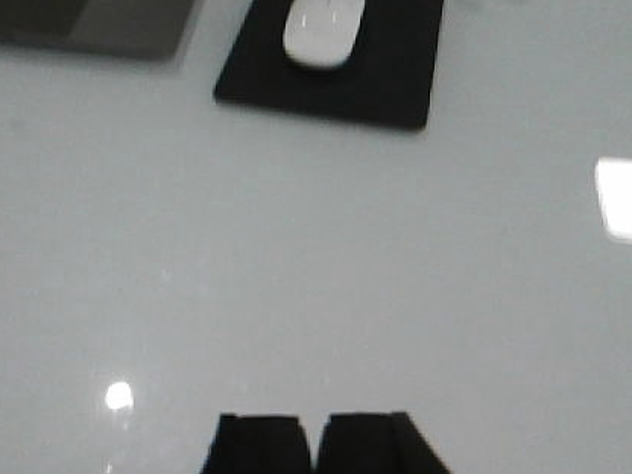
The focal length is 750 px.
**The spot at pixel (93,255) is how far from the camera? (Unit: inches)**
Roughly 18.3 inches

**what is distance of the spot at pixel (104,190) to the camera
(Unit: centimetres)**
Roughly 50.6 centimetres

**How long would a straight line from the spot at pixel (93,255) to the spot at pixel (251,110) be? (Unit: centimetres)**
Roughly 18.1 centimetres

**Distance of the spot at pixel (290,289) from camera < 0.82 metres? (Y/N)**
Y

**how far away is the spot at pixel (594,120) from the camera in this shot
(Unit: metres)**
Roughly 0.594 metres

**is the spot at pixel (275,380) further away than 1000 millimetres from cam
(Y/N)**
N

